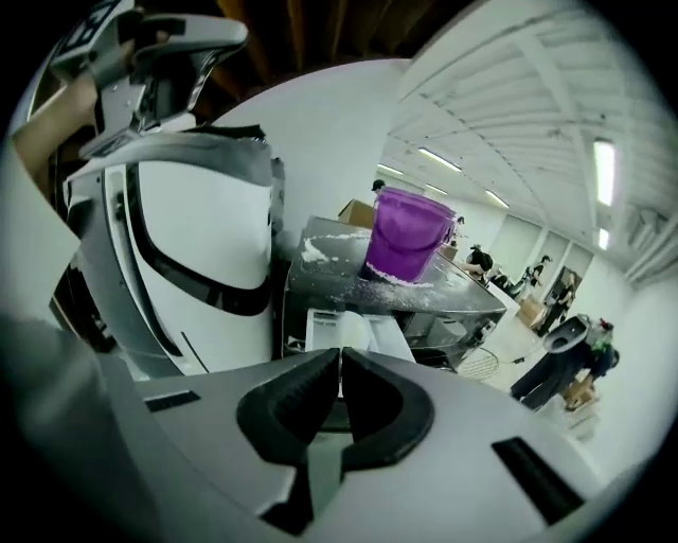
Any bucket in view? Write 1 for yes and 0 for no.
1

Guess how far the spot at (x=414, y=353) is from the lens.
299 mm.

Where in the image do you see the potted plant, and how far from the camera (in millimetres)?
There isn't a potted plant in this view.

